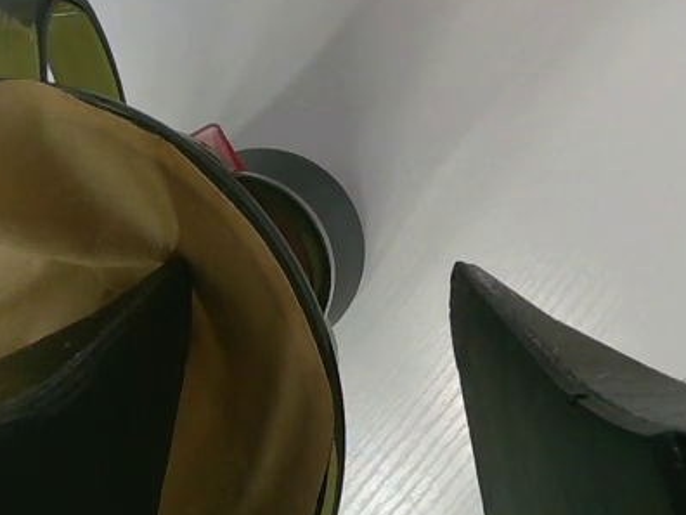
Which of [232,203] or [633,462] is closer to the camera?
[633,462]

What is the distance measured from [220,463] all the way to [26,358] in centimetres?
5.5

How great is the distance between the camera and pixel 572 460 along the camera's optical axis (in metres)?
0.079

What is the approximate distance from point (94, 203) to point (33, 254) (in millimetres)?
15

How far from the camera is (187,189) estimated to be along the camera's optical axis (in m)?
0.109

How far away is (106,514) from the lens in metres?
0.095

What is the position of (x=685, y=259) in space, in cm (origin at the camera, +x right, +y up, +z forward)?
(14.6, 0.0, 29.3)

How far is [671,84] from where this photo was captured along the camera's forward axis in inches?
11.20

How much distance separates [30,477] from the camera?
0.070 m

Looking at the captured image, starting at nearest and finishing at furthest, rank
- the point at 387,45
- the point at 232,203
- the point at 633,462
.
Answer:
1. the point at 633,462
2. the point at 232,203
3. the point at 387,45

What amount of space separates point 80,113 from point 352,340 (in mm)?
219

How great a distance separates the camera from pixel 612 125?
0.288 m

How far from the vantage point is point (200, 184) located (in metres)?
0.106

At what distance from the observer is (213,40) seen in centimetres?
29.6

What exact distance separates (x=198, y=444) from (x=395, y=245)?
17.5 cm

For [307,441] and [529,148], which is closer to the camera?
[307,441]

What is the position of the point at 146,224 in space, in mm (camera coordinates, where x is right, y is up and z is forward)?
(-36, 6, 121)

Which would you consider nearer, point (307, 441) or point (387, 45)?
point (307, 441)

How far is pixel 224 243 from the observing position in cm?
11.5

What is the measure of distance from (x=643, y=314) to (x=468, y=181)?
0.311 ft

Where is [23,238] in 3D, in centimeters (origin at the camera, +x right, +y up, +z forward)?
(-5.6, 0.3, 11.6)

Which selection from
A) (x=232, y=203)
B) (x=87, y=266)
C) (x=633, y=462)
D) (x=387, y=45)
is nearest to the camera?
(x=633, y=462)

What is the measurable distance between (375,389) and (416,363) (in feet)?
0.073
